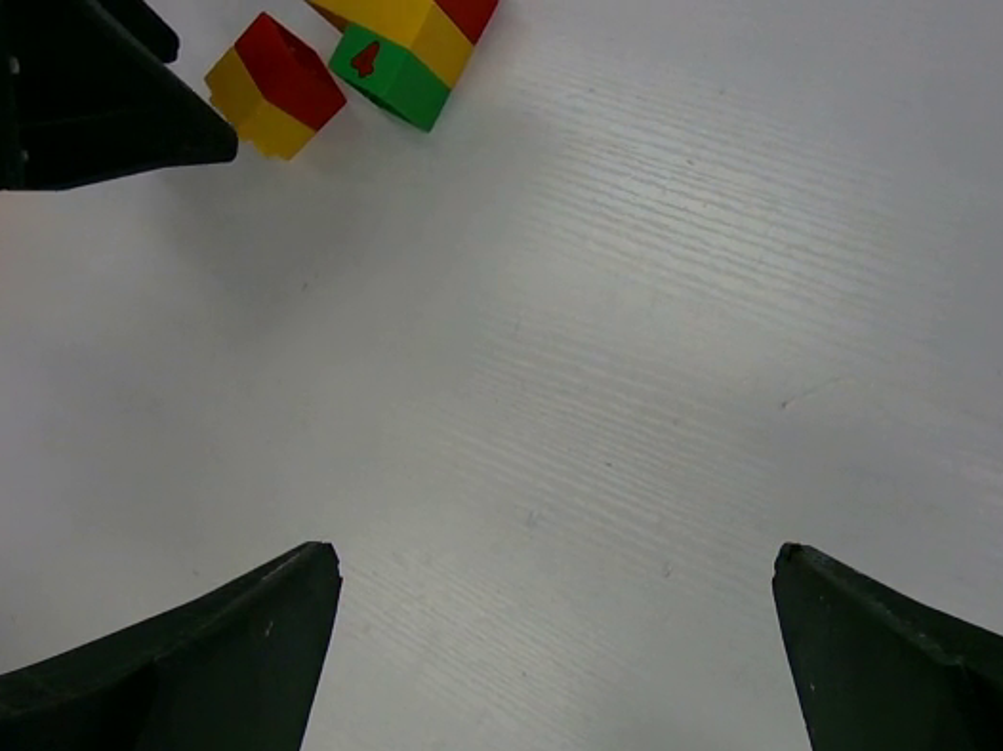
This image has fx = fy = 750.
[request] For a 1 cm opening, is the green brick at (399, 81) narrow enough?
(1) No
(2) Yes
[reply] (1) No
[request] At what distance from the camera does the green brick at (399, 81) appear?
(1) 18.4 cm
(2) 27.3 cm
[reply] (2) 27.3 cm
